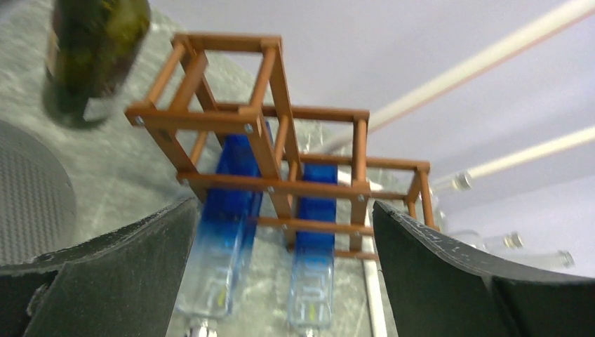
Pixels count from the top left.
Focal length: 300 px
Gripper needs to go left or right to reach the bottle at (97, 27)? Should be left.
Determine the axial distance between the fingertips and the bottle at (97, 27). Still 17.5 centimetres.
